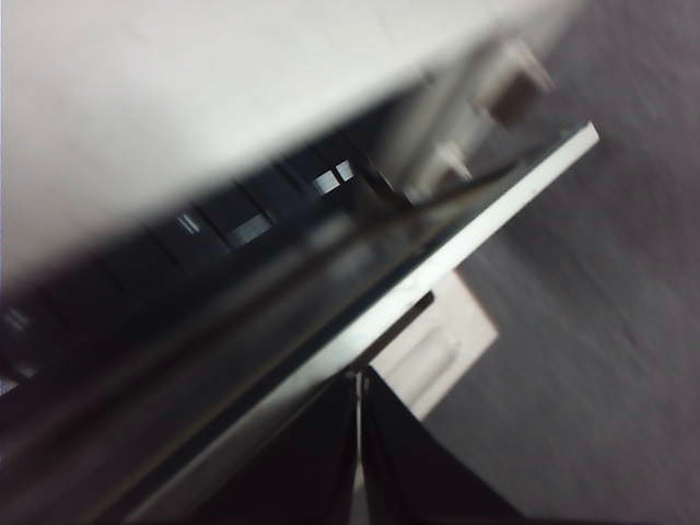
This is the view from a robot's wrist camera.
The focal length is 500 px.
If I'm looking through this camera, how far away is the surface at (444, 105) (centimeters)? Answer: Maybe 22.2 cm.
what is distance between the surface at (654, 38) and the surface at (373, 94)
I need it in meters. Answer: approx 0.570 m
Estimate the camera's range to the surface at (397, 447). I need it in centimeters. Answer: Roughly 8.1 cm from the viewpoint.
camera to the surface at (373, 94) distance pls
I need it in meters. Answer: Somewhere near 0.139 m.
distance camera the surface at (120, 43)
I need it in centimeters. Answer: Close to 11.8 cm.
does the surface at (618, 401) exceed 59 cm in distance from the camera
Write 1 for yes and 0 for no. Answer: 0
